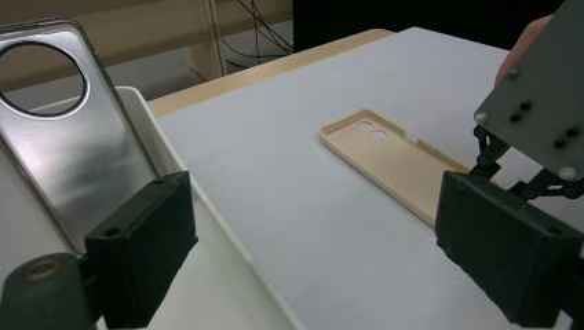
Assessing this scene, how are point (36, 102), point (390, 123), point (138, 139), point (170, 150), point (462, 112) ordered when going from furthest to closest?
1. point (36, 102)
2. point (462, 112)
3. point (390, 123)
4. point (138, 139)
5. point (170, 150)

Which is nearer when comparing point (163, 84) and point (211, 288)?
point (211, 288)

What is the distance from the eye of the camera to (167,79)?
6.667ft

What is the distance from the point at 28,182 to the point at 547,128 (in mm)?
338

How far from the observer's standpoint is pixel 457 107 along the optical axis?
0.380 meters

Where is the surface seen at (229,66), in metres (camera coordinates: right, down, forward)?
(-0.428, -0.679, 2.051)

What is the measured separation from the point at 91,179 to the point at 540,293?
0.867 feet

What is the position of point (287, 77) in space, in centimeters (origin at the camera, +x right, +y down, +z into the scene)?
(-0.7, -13.5, 46.1)

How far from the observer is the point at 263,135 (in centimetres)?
34.7

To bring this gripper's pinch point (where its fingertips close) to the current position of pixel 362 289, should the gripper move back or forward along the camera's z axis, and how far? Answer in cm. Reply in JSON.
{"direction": "forward", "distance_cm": 9.2}

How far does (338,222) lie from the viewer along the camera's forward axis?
249 millimetres

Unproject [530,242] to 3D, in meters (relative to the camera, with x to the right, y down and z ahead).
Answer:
(0.052, 0.017, 0.065)

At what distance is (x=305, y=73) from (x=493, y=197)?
42.3 cm

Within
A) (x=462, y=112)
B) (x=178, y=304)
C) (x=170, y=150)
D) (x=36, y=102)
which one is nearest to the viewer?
(x=170, y=150)

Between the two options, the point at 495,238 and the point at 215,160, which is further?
the point at 215,160

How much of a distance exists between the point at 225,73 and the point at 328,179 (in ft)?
5.392

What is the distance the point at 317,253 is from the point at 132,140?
6.83 inches

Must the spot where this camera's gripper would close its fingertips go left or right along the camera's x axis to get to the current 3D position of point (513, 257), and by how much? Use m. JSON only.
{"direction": "right", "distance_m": 0.043}

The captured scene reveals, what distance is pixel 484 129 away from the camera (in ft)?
0.692

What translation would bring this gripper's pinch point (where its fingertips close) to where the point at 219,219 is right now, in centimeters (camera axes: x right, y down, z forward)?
(-4.1, 1.6, 1.8)

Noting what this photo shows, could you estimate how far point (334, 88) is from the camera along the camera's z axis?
1.409ft

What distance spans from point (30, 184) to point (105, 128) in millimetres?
62

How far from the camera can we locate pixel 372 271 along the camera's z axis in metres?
0.216

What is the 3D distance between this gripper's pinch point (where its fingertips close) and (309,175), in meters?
0.180

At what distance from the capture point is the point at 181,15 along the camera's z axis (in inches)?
57.97

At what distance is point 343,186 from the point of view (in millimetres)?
280

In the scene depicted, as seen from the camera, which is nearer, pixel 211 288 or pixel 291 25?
pixel 211 288
